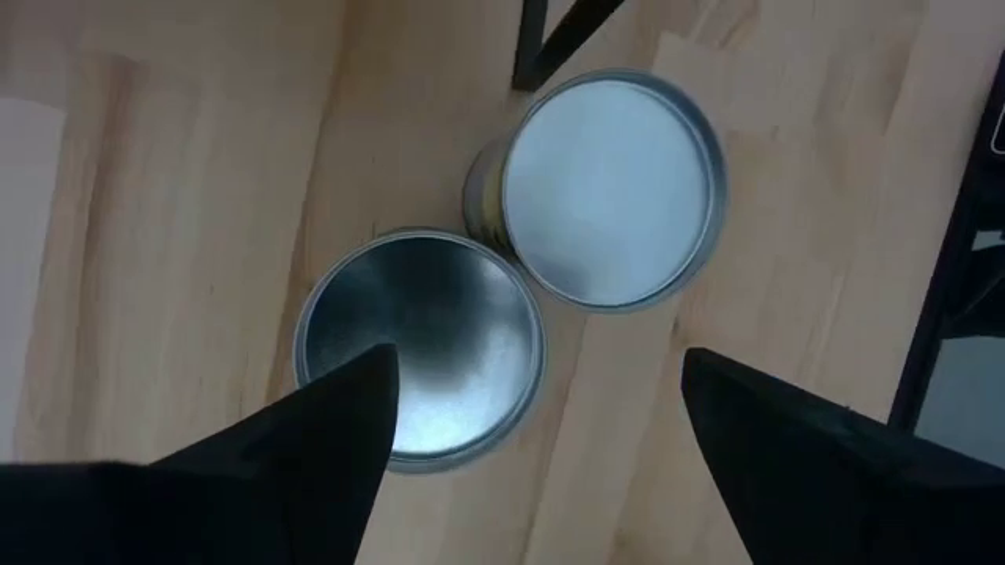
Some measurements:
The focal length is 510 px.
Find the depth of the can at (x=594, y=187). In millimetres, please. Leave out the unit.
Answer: 144
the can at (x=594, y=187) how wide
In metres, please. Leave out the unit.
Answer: 0.069
